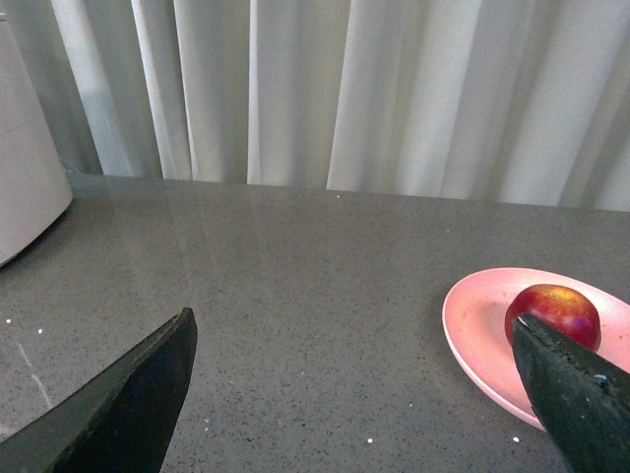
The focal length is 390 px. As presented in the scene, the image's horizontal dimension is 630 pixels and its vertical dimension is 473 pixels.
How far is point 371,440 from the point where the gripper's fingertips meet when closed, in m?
0.265

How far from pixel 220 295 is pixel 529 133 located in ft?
1.835

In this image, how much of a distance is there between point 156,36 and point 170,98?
0.098m

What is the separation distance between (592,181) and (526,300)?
0.450 meters

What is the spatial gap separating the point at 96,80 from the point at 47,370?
20.39 inches

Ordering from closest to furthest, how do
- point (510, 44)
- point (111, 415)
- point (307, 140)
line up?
point (111, 415), point (510, 44), point (307, 140)

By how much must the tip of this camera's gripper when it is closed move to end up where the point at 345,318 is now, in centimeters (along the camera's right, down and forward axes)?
(2.6, 6.5, 34.6)

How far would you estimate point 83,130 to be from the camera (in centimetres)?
78.6

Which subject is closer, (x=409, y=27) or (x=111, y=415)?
(x=111, y=415)

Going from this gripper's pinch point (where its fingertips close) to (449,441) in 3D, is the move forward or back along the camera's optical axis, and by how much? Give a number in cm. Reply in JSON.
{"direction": "forward", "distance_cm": 21.8}

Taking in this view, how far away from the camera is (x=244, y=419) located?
1.112 ft

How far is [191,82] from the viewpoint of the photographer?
2.137 feet

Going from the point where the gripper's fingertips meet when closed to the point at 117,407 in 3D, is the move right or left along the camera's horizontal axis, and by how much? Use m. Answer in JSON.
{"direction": "left", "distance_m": 0.043}

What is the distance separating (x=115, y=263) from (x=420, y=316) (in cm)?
41.5

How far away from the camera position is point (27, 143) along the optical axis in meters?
0.543

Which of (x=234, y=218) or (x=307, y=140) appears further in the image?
(x=307, y=140)

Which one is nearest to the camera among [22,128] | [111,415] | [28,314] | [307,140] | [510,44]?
[111,415]

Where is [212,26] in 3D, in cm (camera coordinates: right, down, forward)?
(-16.1, -34.1, 61.5)

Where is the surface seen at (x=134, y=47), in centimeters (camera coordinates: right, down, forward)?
(-31.3, -33.8, 67.8)

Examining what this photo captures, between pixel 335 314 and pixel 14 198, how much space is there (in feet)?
1.493

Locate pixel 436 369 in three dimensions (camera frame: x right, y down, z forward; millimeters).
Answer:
(120, 125, 385)

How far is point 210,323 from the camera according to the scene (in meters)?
0.442

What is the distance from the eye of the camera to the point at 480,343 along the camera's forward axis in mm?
411

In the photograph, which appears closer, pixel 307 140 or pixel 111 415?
pixel 111 415

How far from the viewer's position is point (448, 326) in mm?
408

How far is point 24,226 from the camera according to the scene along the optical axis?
539 millimetres

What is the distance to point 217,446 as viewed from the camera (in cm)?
31.7
